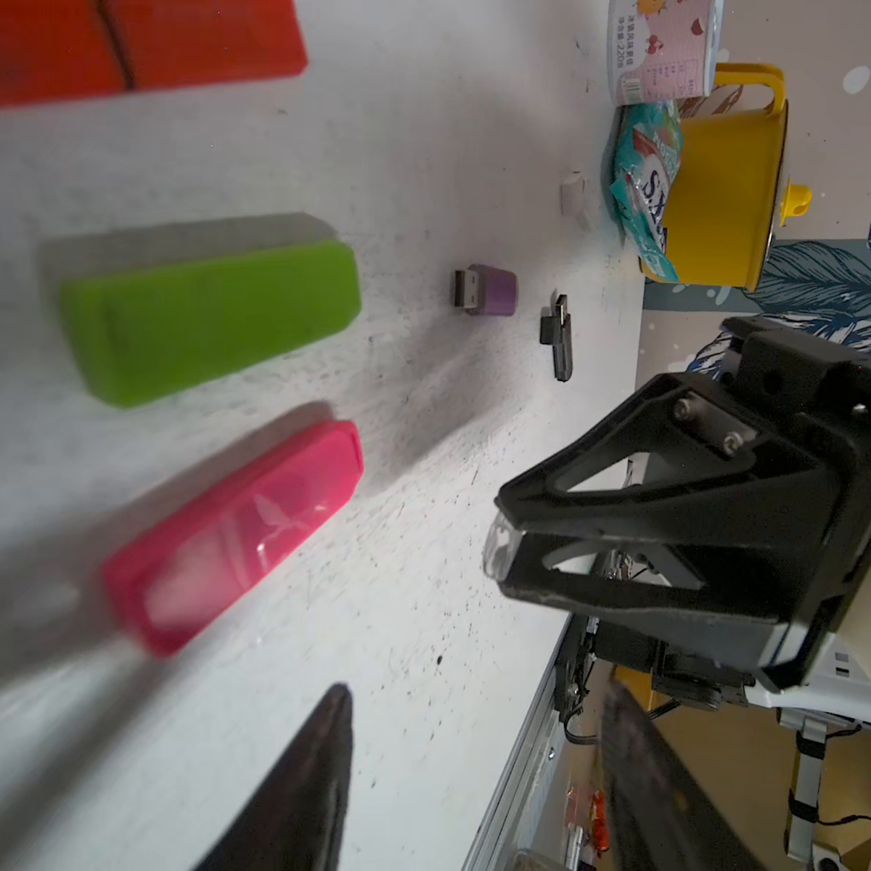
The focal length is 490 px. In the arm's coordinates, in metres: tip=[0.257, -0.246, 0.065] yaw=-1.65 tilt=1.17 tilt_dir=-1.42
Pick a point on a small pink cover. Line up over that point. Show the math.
Small pink cover: pixel (195, 564)
Going straight down, the gripper lands at: (275, 630)
Gap right in the picture ≈ -0.022 m
Gap up in the picture ≈ 0.029 m
Picture right, in the arm's axes = (cos(yaw), sin(yaw)) = (cos(-1.65), sin(-1.65)) = (-0.079, -0.997)
Picture up, in the arm's axes = (-sin(yaw), cos(yaw)) = (0.997, -0.079)
Move = gap right × picture right + gap up × picture up = -0.022 × (-0.079, -0.997) + 0.029 × (0.997, -0.079) = (0.031, 0.020) m
New position = tip + move = (0.257, -0.246) + (0.031, 0.020) = (0.288, -0.226) m
Length of the move = √(0.031² + 0.020²) = 0.037 m
Lined up before the move (within 0.02 m)? 0.037 ≥ 0.02, so no
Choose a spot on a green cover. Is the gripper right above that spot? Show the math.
Green cover: pixel (170, 328)
Going straight down, the gripper lands at: (275, 630)
Gap right in the picture ≈ -0.021 m
Gap up in the picture ≈ 0.068 m
Picture right, in the arm's axes = (cos(yaw), sin(yaw)) = (cos(-1.65), sin(-1.65)) = (-0.079, -0.997)
Picture up, in the arm's axes = (-sin(yaw), cos(yaw)) = (0.997, -0.079)
Move = gap right × picture right + gap up × picture up = -0.021 × (-0.079, -0.997) + 0.068 × (0.997, -0.079) = (0.069, 0.016) m
New position = tip + move = (0.257, -0.246) + (0.069, 0.016) = (0.326, -0.230) m
Length of the move = √(0.069² + 0.016²) = 0.071 m
Lined up (within 0.02 m)? 0.071 ≥ 0.02, so no
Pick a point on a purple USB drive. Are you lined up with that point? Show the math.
Purple USB drive: pixel (485, 288)
Going straight down, the gripper lands at: (275, 630)
Gap right in the picture ≈ 0.099 m
Gap up in the picture ≈ 0.072 m
Picture right, in the arm's axes = (cos(yaw), sin(yaw)) = (cos(-1.65), sin(-1.65)) = (-0.079, -0.997)
Picture up, in the arm's axes = (-sin(yaw), cos(yaw)) = (0.997, -0.079)
Move = gap right × picture right + gap up × picture up = 0.099 × (-0.079, -0.997) + 0.072 × (0.997, -0.079) = (0.064, -0.104) m
New position = tip + move = (0.257, -0.246) + (0.064, -0.104) = (0.321, -0.350) m
Length of the move = √(0.064² + (-0.104)²) = 0.122 m
Lined up (within 0.02 m)? 0.122 ≥ 0.02, so no
